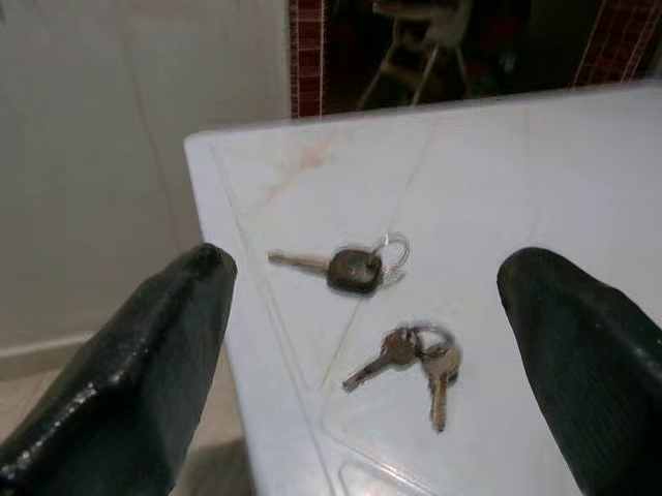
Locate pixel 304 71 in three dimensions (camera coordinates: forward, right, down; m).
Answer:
(0.836, -0.045, -0.336)

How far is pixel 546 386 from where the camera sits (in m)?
0.08

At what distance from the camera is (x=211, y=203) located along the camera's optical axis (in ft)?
1.18

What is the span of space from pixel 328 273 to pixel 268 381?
85 millimetres

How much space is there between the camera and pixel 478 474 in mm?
179

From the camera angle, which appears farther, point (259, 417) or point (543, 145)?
point (543, 145)

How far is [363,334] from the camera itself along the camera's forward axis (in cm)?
24.1

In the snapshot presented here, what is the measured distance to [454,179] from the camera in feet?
1.33

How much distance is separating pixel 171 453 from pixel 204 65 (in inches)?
33.78

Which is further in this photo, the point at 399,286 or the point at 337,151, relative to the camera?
the point at 337,151

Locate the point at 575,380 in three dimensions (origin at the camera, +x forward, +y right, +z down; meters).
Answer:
(0.073, 0.044, 0.025)

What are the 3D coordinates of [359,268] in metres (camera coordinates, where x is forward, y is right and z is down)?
(0.273, 0.021, 0.018)

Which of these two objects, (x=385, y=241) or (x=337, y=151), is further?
(x=337, y=151)

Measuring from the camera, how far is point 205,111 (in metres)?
0.85

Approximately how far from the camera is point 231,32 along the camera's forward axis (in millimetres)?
795

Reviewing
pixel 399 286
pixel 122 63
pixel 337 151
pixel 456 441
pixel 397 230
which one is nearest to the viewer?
pixel 456 441

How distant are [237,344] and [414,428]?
10.2cm

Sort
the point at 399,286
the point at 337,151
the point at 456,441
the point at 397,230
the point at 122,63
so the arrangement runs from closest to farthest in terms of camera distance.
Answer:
the point at 456,441
the point at 399,286
the point at 397,230
the point at 337,151
the point at 122,63

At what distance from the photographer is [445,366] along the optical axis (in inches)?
8.67

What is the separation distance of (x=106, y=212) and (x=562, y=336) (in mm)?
962

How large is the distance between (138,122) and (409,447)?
2.714 ft

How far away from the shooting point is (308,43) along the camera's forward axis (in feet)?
2.66

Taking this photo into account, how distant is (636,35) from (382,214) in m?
1.11
